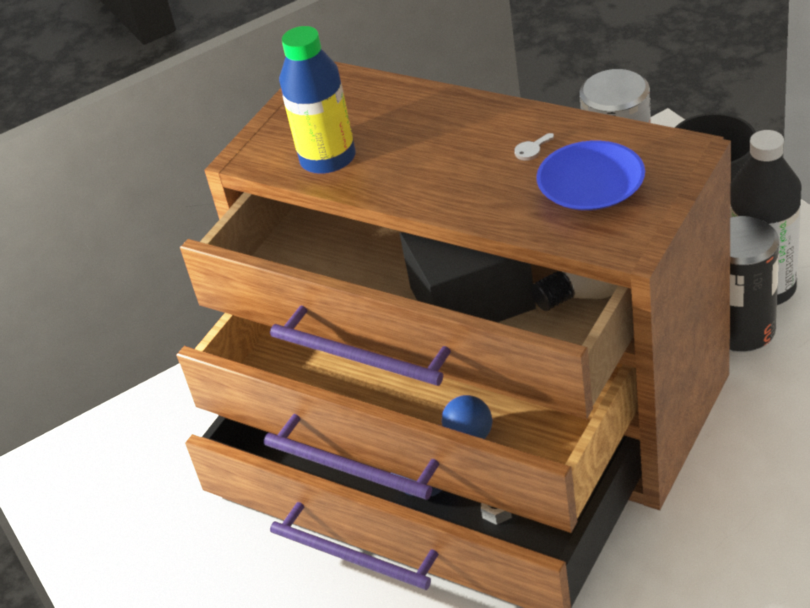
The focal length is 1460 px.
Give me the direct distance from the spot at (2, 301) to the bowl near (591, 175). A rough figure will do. Looks like 0.9 m.
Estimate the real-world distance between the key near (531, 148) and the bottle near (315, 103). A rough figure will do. Best guess: 0.2 m.
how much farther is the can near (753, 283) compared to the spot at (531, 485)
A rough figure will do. Estimated 0.2 m.
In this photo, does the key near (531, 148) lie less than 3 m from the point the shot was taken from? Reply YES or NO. YES
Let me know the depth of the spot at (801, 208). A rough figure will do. Its depth is about 1.5 m.
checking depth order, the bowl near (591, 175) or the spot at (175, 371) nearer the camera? The bowl near (591, 175) sits closer.
